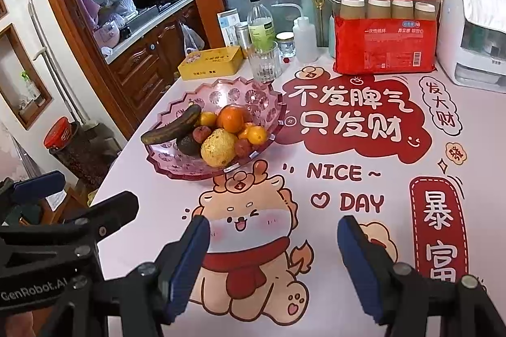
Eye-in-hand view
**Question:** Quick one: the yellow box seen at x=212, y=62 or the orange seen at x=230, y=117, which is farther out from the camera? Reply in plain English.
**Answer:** The yellow box is the farther one.

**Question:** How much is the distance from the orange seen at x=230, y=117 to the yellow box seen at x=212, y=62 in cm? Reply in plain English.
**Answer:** I'd say 33.4 cm.

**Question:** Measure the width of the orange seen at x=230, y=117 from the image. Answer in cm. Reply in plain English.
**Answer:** Roughly 4.7 cm.

